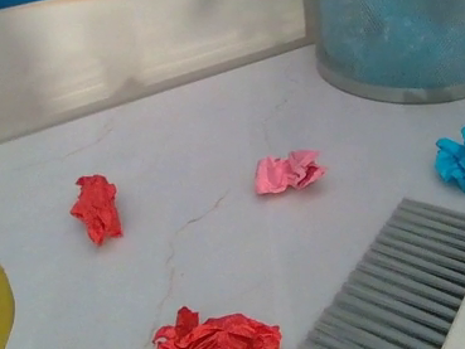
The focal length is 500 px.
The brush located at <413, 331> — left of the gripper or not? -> No
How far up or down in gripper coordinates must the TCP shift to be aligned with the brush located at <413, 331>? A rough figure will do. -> Go 7 inches down.
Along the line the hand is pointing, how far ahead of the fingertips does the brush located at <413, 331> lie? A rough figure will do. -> 5 inches from the fingertips.
